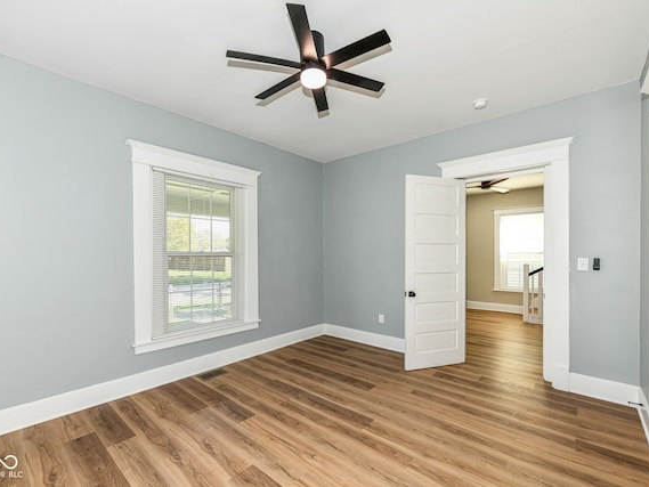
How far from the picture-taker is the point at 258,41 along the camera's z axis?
2.23 metres

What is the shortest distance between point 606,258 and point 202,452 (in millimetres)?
3627

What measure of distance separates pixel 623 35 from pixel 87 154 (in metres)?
4.23

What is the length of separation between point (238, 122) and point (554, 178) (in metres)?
3.36

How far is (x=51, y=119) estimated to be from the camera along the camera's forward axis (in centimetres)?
268

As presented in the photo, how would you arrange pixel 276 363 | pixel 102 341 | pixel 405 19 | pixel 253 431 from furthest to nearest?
1. pixel 276 363
2. pixel 102 341
3. pixel 253 431
4. pixel 405 19

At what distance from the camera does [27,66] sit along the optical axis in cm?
256

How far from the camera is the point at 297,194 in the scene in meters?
4.74

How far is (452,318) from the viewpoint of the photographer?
3.67m

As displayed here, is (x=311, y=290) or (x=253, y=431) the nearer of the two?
(x=253, y=431)

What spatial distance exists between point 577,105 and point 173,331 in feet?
15.1

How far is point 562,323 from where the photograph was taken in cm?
295

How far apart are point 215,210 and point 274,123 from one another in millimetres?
1235

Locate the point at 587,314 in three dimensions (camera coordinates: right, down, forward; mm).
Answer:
(2445, 656, 2845)

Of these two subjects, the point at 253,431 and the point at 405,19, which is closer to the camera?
the point at 405,19

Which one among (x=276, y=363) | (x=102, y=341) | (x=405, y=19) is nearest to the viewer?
(x=405, y=19)

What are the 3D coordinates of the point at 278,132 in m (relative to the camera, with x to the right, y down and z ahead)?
(-0.56, -1.37, 3.93)

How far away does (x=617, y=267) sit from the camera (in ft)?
8.85

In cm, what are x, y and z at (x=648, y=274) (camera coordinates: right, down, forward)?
(240, 23, 226)

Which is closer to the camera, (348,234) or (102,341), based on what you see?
(102,341)

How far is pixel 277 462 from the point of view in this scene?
2031mm

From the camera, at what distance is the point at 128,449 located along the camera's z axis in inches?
86.4

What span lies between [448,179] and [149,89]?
321cm
